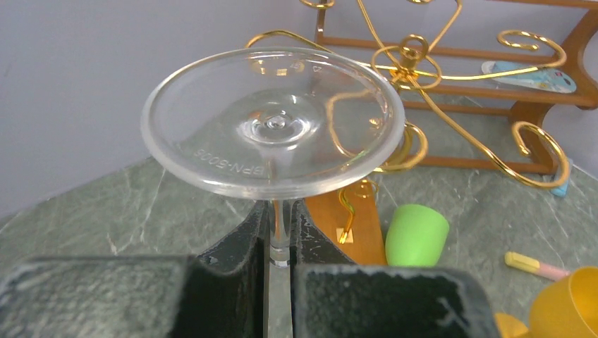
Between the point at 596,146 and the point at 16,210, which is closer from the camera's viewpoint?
the point at 16,210

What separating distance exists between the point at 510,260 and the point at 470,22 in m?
0.545

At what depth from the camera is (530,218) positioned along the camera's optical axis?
542 millimetres

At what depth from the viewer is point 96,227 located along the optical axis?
47.6 cm

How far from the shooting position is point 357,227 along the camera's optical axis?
19.14 inches

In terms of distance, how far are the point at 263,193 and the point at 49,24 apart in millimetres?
438

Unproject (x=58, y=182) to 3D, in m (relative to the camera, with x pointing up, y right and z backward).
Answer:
(-0.020, -0.399, -0.502)

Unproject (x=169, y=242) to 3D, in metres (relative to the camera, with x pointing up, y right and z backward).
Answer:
(-0.111, -0.199, -0.470)

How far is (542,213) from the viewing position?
1.808 ft

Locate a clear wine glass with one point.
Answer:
(275, 123)

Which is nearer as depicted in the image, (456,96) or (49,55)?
(49,55)

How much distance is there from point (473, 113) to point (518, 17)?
0.209 metres

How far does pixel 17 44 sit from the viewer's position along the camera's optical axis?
1.195 ft

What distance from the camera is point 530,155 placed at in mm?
632

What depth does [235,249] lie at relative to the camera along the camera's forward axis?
3.42 inches

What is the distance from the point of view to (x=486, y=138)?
0.665 meters

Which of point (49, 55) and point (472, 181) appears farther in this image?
point (472, 181)
